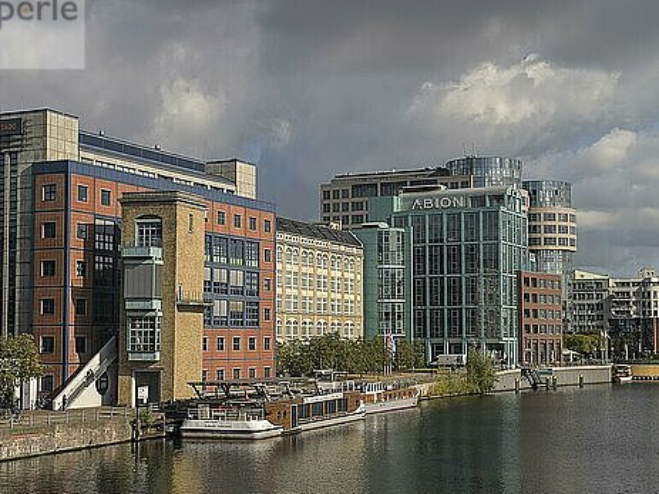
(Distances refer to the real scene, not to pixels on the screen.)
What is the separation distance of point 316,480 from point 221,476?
643cm

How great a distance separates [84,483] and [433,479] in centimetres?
2273

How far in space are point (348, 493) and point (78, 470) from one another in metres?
19.3

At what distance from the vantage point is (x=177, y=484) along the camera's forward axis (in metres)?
74.2

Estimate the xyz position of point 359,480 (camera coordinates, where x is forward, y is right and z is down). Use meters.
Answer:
(77.43, 1.95, 15.27)

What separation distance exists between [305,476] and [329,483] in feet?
10.5

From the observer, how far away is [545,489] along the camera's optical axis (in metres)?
75.4

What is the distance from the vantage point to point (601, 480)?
79555 mm

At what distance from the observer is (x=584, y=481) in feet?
258

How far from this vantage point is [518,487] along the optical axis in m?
75.6

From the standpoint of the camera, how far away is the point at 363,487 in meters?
74.6

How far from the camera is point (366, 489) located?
243 ft

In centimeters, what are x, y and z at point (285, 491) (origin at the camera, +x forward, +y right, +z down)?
(7218, -270, 1495)

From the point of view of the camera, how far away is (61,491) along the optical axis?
7025 centimetres

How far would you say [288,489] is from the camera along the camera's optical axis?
73.2m

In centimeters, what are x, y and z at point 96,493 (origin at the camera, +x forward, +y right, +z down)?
(7012, -1391, 1468)
